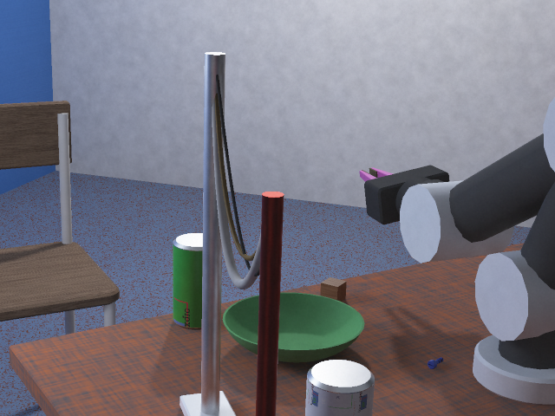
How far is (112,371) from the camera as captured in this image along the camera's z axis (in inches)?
44.96

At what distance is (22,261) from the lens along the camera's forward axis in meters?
2.361

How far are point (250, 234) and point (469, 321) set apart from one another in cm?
278.5

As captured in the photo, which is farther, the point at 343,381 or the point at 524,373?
the point at 524,373

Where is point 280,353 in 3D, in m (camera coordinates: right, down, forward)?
(0.004, 0.179, 1.131)

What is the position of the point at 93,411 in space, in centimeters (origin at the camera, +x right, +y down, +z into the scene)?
(-21.1, 23.3, 104.7)

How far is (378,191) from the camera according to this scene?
1.345 meters

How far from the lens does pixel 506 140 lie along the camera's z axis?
13.923 ft

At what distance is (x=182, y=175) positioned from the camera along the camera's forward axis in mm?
4801

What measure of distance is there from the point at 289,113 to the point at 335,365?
12.060ft

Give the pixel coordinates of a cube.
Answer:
(334, 289)

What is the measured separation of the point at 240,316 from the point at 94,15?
3.745 metres

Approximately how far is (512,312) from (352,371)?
278 millimetres

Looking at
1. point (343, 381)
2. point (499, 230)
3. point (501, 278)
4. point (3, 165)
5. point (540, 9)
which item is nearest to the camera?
point (343, 381)

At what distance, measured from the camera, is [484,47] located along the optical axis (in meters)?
4.163

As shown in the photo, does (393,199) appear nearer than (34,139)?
Yes

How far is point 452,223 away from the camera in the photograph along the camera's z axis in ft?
3.943

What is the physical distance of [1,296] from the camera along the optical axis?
2.132 m
